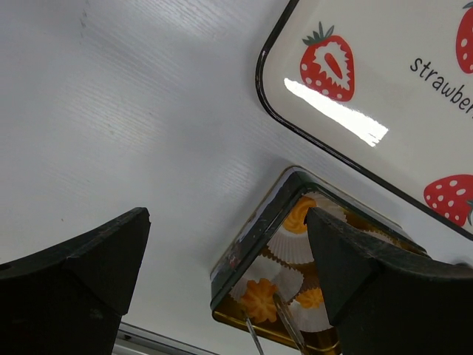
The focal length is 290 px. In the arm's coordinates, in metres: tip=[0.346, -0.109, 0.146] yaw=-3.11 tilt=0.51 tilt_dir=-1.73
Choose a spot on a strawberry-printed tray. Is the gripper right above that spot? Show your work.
Strawberry-printed tray: pixel (368, 78)
Going straight down, the gripper lands at: (218, 145)
Offset right in the picture ≈ 0.135 m
Offset up in the picture ≈ 0.059 m
Picture right, in the arm's axes = (cos(yaw), sin(yaw)) = (cos(-3.11), sin(-3.11)) = (-1.000, -0.032)
Picture up, in the arm's axes = (-sin(yaw), cos(yaw)) = (0.032, -1.000)
Move = offset right × picture right + offset up × picture up = 0.135 × (-1.000, -0.032) + 0.059 × (0.032, -1.000) = (-0.133, -0.063) m
Goal = tip + move = (0.346, -0.109) + (-0.133, -0.063) = (0.213, -0.172) m
Length of the move = √((-0.133)² + (-0.063)²) = 0.147 m
Lined up (within 0.02 m)? 0.147 ≥ 0.02, so no
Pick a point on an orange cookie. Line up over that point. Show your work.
Orange cookie: pixel (256, 299)
Going straight down, the gripper lands at: (218, 145)
Offset right in the picture ≈ 0.034 m
Offset up in the picture ≈ -0.165 m
Picture right, in the arm's axes = (cos(yaw), sin(yaw)) = (cos(-3.11), sin(-3.11)) = (-1.000, -0.032)
Picture up, in the arm's axes = (-sin(yaw), cos(yaw)) = (0.032, -1.000)
Move = offset right × picture right + offset up × picture up = 0.034 × (-1.000, -0.032) + (-0.165) × (0.032, -1.000) = (-0.039, 0.164) m
Goal = tip + move = (0.346, -0.109) + (-0.039, 0.164) = (0.307, 0.055) m
Length of the move = √((-0.039)² + 0.164²) = 0.169 m
Already lined up (within 0.02 m)? 0.169 ≥ 0.02, so no
